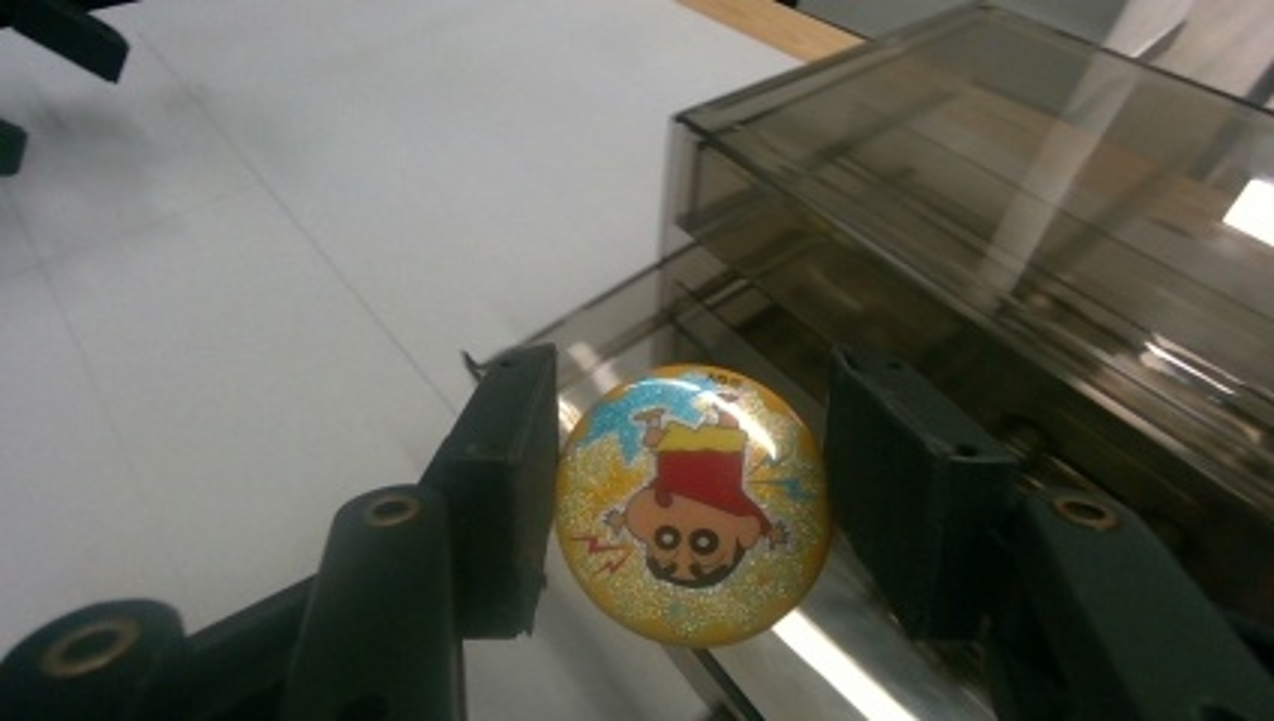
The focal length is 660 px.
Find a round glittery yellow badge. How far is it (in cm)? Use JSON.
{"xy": [692, 488], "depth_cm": 8.3}
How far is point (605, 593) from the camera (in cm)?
7.9
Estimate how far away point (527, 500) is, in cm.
7.4
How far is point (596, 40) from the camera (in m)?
0.409
